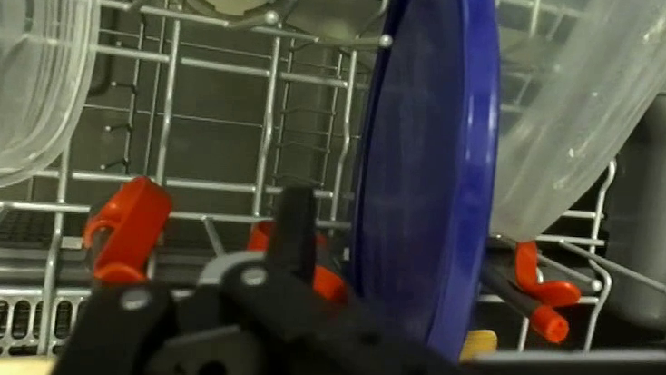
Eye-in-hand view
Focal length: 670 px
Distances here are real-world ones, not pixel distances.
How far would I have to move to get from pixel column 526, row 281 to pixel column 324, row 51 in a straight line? 15.8 cm
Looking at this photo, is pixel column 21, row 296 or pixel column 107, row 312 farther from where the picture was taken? pixel column 21, row 296
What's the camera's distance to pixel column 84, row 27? 26.9 cm
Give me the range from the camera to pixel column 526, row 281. 26.7 cm
